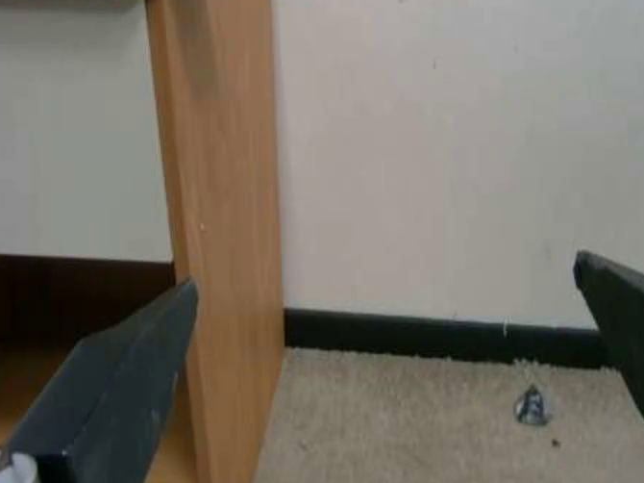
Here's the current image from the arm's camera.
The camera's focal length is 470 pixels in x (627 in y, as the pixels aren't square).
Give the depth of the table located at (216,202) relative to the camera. The table located at (216,202) sits about 45.9 centimeters away.
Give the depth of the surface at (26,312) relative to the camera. The surface at (26,312) sits about 74.3 centimeters away.
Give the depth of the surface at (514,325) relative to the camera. The surface at (514,325) sits about 79.1 centimeters away.
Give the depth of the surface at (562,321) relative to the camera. The surface at (562,321) sits about 78.5 centimeters away.
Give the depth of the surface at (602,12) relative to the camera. The surface at (602,12) sits about 60.4 centimeters away.
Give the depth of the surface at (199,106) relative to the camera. The surface at (199,106) sits about 40.6 centimeters away.
